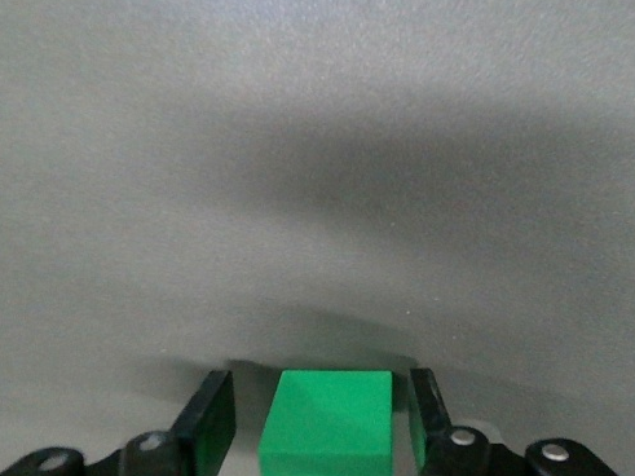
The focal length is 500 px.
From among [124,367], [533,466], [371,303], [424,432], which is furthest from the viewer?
[124,367]

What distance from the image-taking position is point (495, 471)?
10.8 cm

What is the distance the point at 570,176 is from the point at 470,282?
0.04m

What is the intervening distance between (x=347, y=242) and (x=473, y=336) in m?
0.05

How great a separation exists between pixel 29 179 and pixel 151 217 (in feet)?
0.12

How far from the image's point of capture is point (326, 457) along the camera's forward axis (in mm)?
127

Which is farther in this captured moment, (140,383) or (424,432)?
(140,383)

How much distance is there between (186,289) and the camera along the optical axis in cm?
15.3

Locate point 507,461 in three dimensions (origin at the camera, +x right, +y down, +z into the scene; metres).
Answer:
(0.043, 0.051, 0.112)

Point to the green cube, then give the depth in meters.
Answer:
(326, 446), 0.129 meters

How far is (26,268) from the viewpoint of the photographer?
15.8 centimetres

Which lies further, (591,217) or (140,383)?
(140,383)

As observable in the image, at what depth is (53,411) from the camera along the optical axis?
0.579 feet

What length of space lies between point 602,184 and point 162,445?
12.5 cm

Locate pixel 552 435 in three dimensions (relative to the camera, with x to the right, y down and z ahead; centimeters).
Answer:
(7.4, 6.2, 15.3)

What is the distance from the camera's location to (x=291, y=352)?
0.16 metres

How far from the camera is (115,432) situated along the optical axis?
17.6cm

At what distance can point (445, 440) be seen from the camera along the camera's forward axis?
0.11 m
